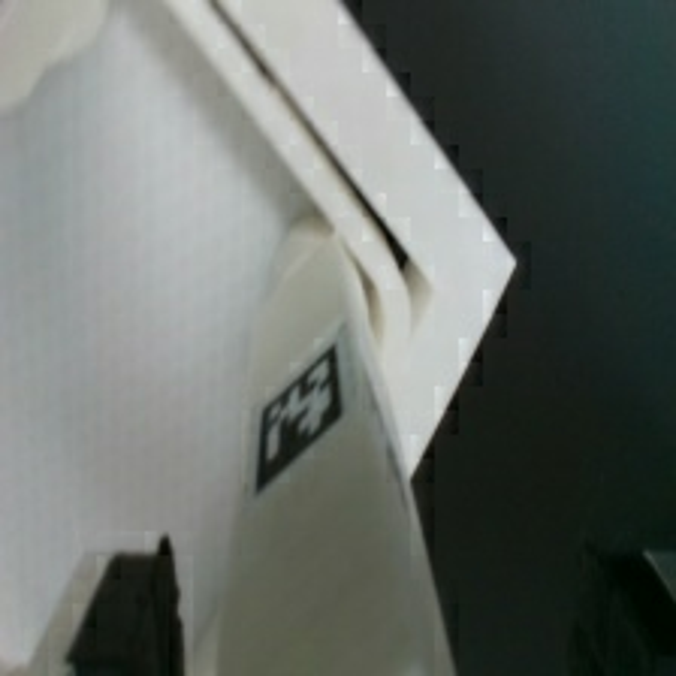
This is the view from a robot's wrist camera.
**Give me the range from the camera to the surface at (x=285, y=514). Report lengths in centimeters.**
8.8 cm

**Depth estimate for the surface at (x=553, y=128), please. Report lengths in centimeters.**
18.0 cm

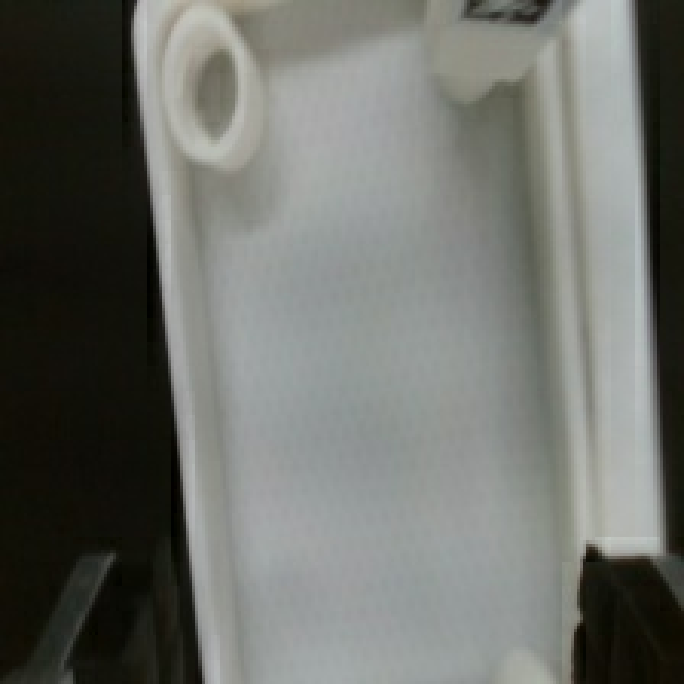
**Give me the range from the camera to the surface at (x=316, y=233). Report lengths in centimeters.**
20.5 cm

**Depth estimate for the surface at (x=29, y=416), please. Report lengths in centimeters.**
22.3 cm

